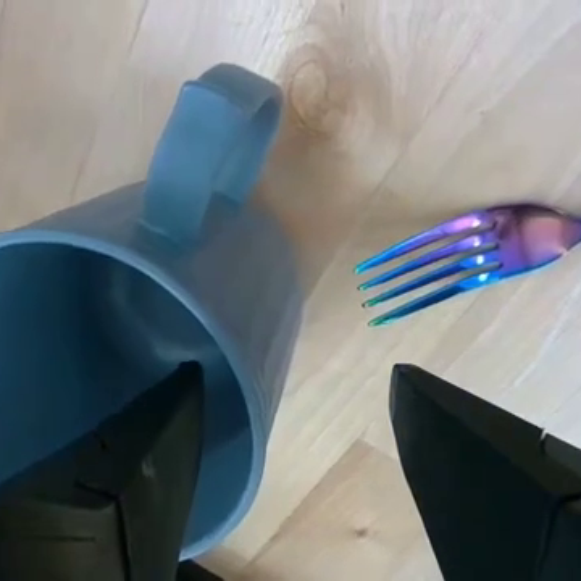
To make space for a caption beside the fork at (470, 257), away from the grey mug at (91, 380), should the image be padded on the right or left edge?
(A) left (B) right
B
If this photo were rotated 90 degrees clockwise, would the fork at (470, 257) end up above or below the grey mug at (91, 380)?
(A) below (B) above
A
